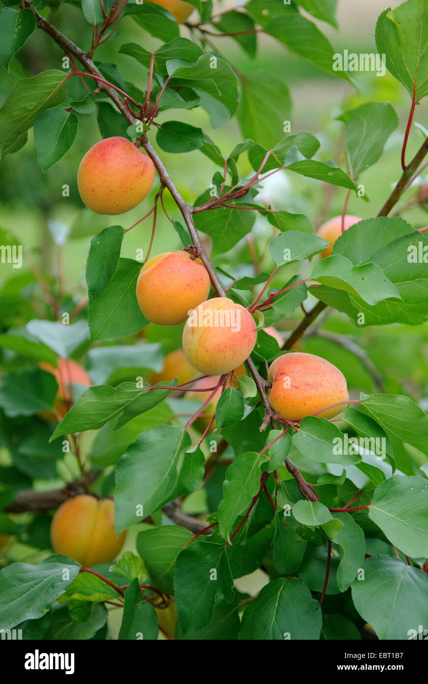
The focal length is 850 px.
What's the depth to the apricot at (305, 387), in centimetres?
Around 49 cm.
What's the depth to the broad green leaf at (105, 407), in centimetres?
Around 50 cm.
What's the depth to the spot at (209, 312), in centimetres?
Around 48 cm.
What's the depth to the spot at (292, 418), in centimetres?
Around 50 cm.
